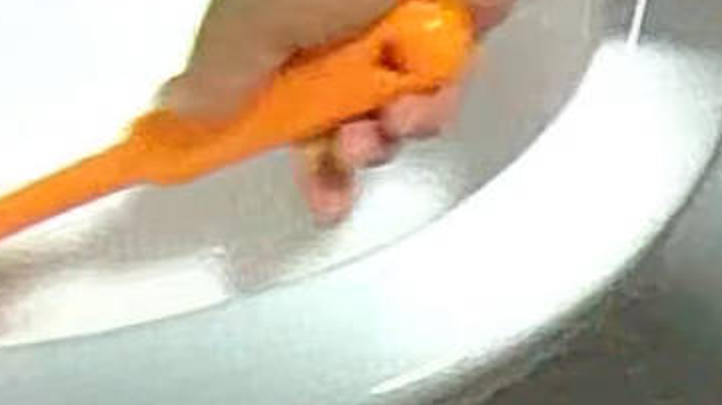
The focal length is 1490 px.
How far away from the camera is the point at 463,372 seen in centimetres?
39.1

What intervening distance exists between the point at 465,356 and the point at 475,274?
0.02 m

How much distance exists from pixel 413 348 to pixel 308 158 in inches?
3.80

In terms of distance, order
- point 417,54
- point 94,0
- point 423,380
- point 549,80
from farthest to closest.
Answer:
point 94,0
point 549,80
point 417,54
point 423,380

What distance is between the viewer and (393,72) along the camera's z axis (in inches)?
16.96

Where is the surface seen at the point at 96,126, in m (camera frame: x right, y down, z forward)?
(-0.119, -0.034, 0.675)

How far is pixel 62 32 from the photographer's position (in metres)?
0.67

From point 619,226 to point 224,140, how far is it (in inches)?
5.28

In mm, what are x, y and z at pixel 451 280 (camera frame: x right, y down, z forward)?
(25, 21, 401)

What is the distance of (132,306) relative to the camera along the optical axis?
2.046 ft

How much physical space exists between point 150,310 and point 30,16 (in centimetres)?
14.4

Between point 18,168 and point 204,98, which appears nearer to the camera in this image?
point 204,98

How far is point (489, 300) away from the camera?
397mm

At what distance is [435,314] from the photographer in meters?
0.40

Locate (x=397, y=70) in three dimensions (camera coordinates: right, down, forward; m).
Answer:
(0.011, -0.038, 0.430)

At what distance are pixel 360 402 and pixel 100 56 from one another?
12.95 inches

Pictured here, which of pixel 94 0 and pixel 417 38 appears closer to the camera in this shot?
pixel 417 38

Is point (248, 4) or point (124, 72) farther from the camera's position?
point (124, 72)

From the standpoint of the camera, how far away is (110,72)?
67.2 cm

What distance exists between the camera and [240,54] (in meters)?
0.44

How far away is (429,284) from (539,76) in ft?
0.69

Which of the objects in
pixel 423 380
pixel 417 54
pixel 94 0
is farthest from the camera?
pixel 94 0

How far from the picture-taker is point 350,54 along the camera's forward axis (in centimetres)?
43.4
